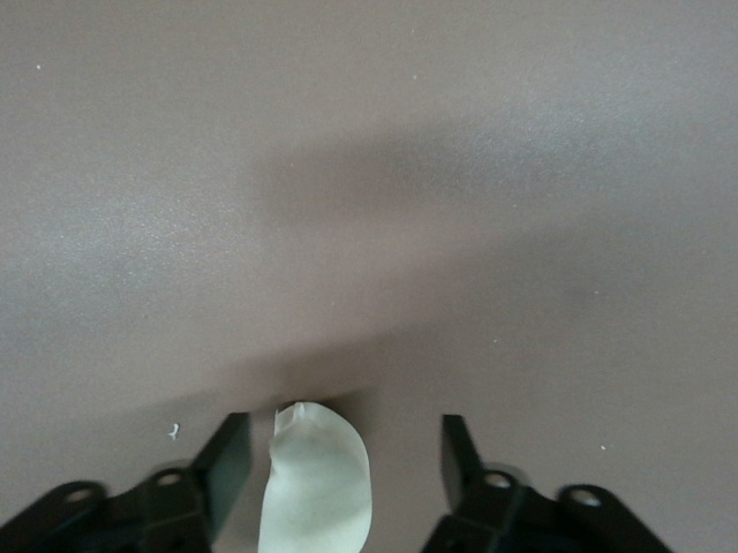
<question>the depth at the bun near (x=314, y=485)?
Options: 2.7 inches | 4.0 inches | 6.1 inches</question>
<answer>6.1 inches</answer>
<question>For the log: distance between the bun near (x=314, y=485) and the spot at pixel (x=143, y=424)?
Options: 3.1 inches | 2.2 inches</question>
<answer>3.1 inches</answer>
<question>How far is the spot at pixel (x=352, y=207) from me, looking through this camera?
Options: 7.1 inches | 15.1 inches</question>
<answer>7.1 inches</answer>
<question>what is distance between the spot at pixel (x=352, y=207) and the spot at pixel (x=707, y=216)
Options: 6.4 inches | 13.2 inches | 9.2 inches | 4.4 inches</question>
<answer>6.4 inches</answer>
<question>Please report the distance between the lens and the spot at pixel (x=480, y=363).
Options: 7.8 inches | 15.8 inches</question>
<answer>7.8 inches</answer>
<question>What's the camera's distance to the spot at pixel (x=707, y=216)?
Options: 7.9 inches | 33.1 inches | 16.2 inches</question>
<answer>7.9 inches</answer>
